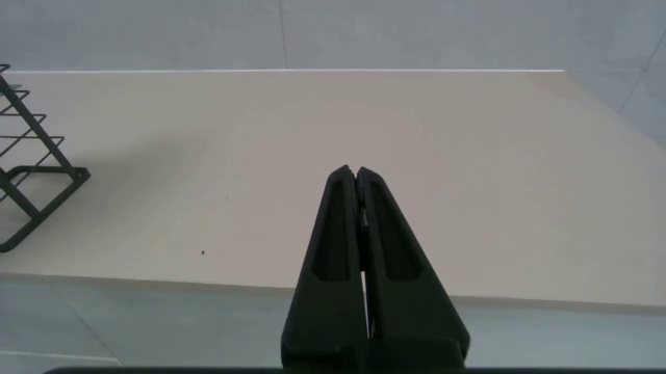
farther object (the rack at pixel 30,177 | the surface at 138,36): The surface at 138,36
